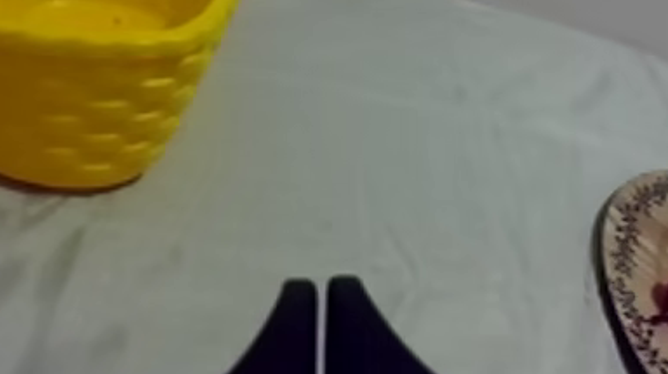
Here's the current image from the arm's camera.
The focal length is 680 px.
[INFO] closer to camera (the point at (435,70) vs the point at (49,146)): The point at (49,146).
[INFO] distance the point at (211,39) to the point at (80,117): 7.7 centimetres.
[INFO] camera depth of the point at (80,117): 31.9 centimetres.
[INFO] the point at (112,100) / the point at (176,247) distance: 9.0 centimetres.
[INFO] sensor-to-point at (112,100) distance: 31.6 centimetres.
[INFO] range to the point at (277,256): 37.5 centimetres.
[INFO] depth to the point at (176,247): 35.8 centimetres.
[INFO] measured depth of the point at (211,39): 33.4 centimetres.
